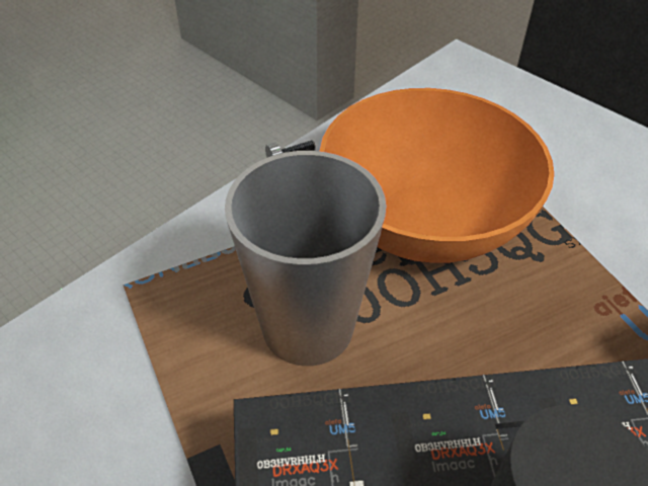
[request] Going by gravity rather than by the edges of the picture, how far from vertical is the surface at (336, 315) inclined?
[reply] About 6 deg.
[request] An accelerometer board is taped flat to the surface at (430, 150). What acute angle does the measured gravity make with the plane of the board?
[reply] About 41 deg.
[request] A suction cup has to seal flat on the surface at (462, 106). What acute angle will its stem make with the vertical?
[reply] About 79 deg.
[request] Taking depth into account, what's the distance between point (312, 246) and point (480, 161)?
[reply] About 0.146 m.
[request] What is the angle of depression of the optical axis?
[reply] About 48 deg.
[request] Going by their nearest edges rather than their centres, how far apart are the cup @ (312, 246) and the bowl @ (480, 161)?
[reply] About 0.014 m.
